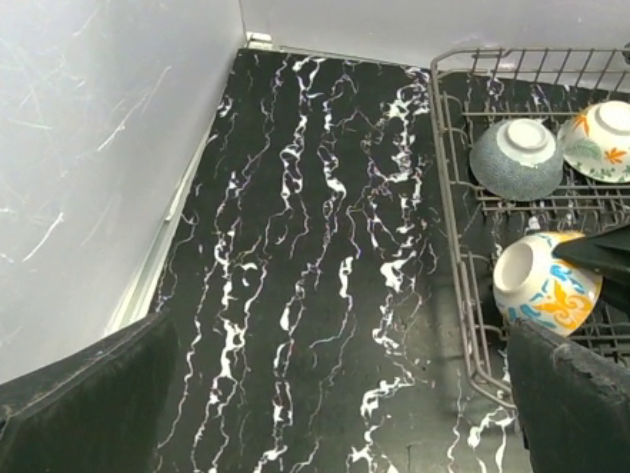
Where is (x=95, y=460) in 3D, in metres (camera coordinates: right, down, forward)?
(-0.038, 0.039, 0.099)

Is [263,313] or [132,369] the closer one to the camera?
[132,369]

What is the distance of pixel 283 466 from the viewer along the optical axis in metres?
0.519

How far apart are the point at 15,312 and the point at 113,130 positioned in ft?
0.647

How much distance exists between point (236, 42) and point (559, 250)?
0.560 meters

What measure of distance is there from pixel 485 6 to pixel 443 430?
1.796ft

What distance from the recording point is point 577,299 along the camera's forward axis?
493mm

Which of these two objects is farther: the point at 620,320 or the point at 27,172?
the point at 620,320

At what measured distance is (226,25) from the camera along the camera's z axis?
785 millimetres

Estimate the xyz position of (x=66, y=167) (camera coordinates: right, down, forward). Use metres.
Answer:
(-0.217, -0.060, 0.502)

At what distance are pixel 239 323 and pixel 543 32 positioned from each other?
0.561 meters

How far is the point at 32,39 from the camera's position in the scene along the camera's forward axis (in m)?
0.432

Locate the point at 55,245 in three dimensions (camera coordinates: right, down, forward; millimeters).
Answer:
(-231, 8, 510)

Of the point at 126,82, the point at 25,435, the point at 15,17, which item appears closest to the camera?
the point at 25,435

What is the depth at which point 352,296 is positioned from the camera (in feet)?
2.008

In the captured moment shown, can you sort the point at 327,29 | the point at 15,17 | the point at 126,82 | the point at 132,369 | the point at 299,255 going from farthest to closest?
the point at 327,29 > the point at 299,255 > the point at 126,82 > the point at 15,17 > the point at 132,369

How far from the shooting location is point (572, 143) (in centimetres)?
68.1

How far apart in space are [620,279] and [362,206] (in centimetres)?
30.6

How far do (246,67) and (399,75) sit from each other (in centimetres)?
21.9

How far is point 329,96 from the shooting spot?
30.64 inches

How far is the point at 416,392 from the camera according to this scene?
0.552m

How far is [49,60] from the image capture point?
0.456m

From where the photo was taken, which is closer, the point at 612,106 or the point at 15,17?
the point at 15,17
